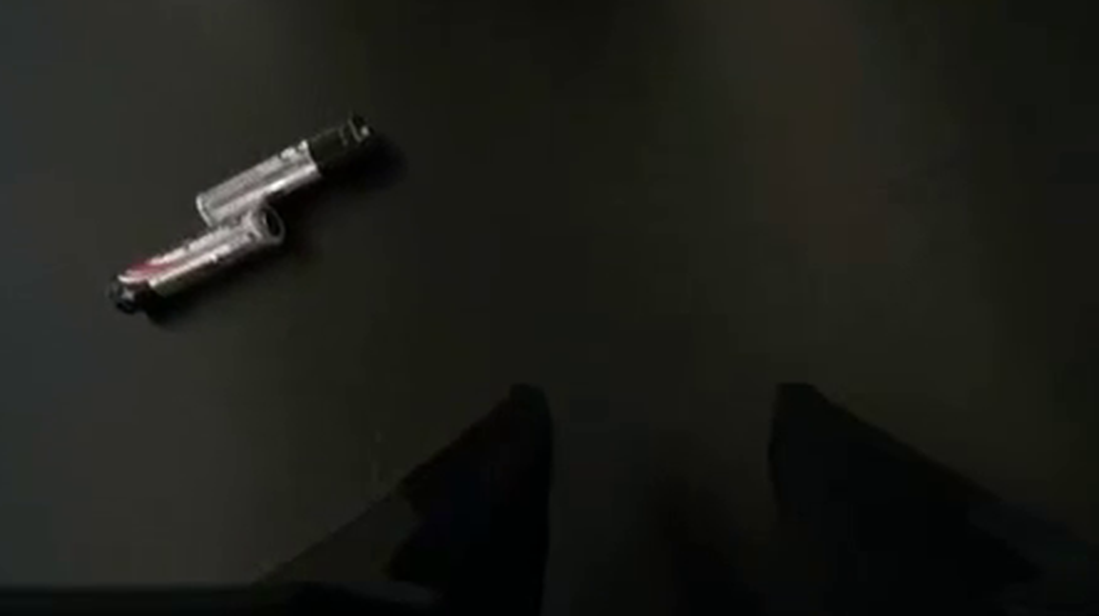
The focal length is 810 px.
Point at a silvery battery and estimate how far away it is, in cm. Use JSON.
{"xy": [239, 237], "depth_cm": 17.8}
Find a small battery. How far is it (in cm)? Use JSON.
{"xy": [339, 145], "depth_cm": 17.5}
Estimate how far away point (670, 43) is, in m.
0.165
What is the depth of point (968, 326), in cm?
13.0
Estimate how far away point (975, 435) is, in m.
0.125
